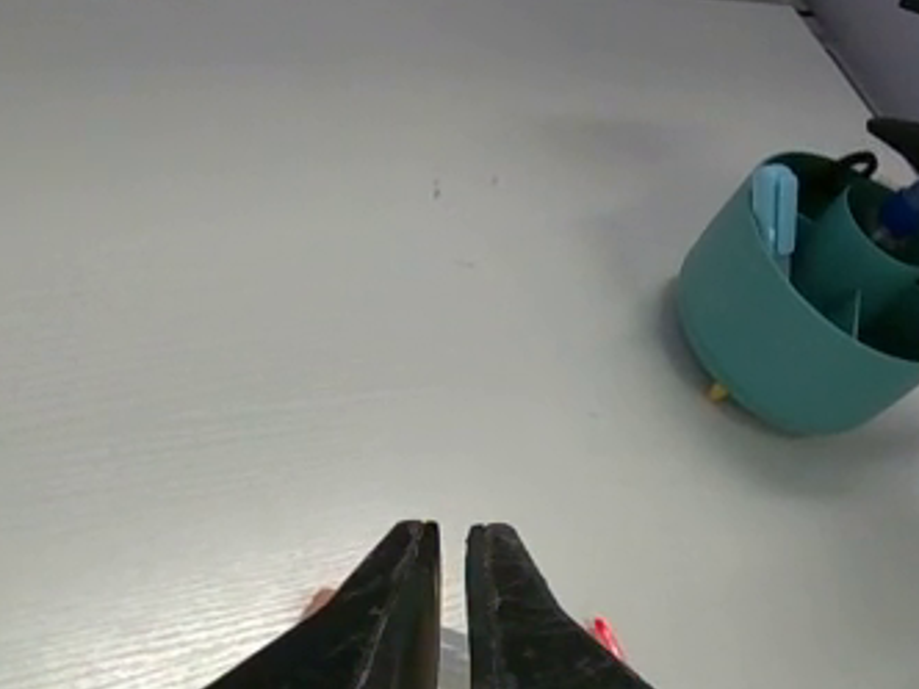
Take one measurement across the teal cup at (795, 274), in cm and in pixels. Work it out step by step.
Actual span: about 13.6 cm
Endpoints: (733, 198), (899, 399)
Span in pixels = sqrt((899 - 733)^2 + (399 - 198)^2) = 261 px
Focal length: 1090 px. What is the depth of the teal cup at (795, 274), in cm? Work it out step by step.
Depth = focal length * actual span / span in pixels = 1090 * 13.6 / 261 = 56.8 cm
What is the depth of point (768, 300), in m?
0.55
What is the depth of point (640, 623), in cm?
50.6
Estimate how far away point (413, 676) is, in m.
0.12
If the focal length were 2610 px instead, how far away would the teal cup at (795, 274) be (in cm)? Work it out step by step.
Depth = focal length * actual span / span in pixels = 2610 * 13.6 / 261 = 136.0 cm
